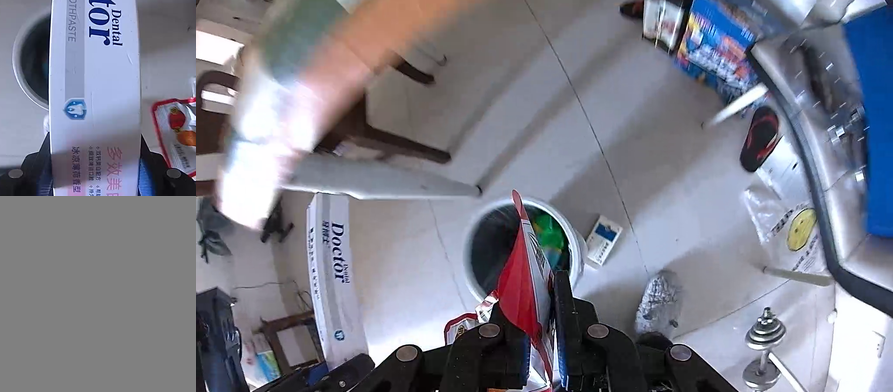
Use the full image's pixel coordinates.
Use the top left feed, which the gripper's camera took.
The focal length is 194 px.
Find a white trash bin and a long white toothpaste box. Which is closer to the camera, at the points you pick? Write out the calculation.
White trash bin: at (29, 64), depth ≈ 46.2 cm
Long white toothpaste box: at (95, 48), depth ≈ 9.2 cm
Comparison: 9.2 < 46.2
Closer to the camera: long white toothpaste box
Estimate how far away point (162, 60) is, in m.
0.793
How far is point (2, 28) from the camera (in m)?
0.625
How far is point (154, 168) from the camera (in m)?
0.084
